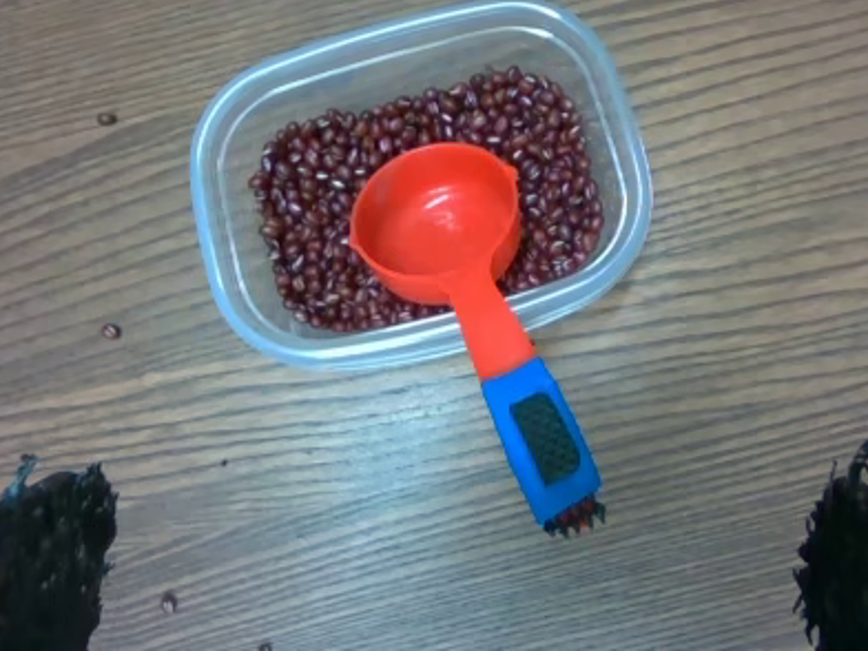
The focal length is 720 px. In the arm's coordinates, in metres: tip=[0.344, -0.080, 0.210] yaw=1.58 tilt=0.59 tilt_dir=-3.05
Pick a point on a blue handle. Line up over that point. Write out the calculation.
Blue handle: pixel (541, 439)
Going straight down, the gripper lands at: (489, 430)
Error right in the picture ≈ 0.015 m
Error up in the picture ≈ -0.001 m
Picture right, in the arm's axes = (cos(yaw), sin(yaw)) = (cos(1.58), sin(1.58)) = (-0.009, 1.000)
Picture up, in the arm's axes = (-sin(yaw), cos(yaw)) = (-1.000, -0.009)
Move = error right · picture right + error up · picture up = 0.015 · (-0.009, 1.000) + (-0.001) · (-1.000, -0.009) = (0.001, 0.015) m
Target = tip + move = (0.344, -0.080) + (0.001, 0.015) = (0.345, -0.065) m
Length of the move = √(0.001² + 0.015²) = 0.015 m
Lined up already (within 0.02 m)? 0.015 < 0.02, so yes
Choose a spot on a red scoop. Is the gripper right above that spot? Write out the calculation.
Red scoop: pixel (441, 229)
Going straight down, the gripper lands at: (489, 430)
Error right in the picture ≈ -0.021 m
Error up in the picture ≈ 0.073 m
Picture right, in the arm's axes = (cos(yaw), sin(yaw)) = (cos(1.58), sin(1.58)) = (-0.009, 1.000)
Picture up, in the arm's axes = (-sin(yaw), cos(yaw)) = (-1.000, -0.009)
Move = error right · picture right + error up · picture up = -0.021 · (-0.009, 1.000) + 0.073 · (-1.000, -0.009) = (-0.073, -0.022) m
Target = tip + move = (0.344, -0.080) + (-0.073, -0.022) = (0.271, -0.102) m
Length of the move = √((-0.073)² + (-0.022)²) = 0.076 m
Lined up (within 0.02 m)? 0.076 ≥ 0.02, so no
